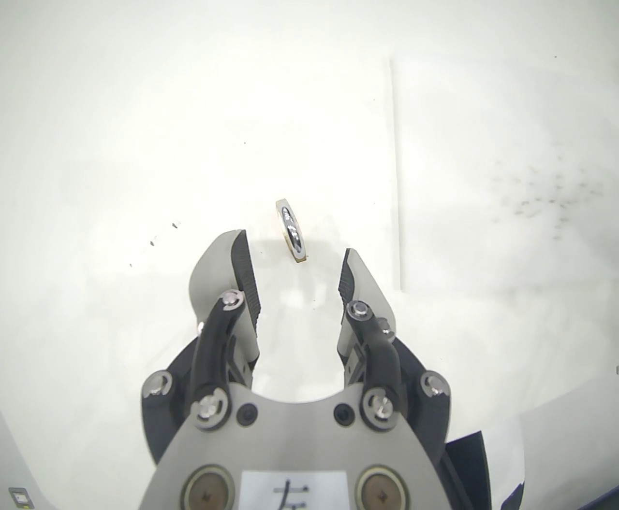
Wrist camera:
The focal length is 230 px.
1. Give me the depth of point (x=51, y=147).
178 mm
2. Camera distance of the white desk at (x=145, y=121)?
180 mm
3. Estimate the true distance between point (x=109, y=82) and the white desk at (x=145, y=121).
48 mm
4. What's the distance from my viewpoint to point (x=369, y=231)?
191 mm
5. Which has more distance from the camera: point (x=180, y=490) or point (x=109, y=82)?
Point (x=109, y=82)
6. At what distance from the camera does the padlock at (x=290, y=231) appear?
160 mm
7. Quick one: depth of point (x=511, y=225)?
193 mm
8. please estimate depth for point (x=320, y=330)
196 mm
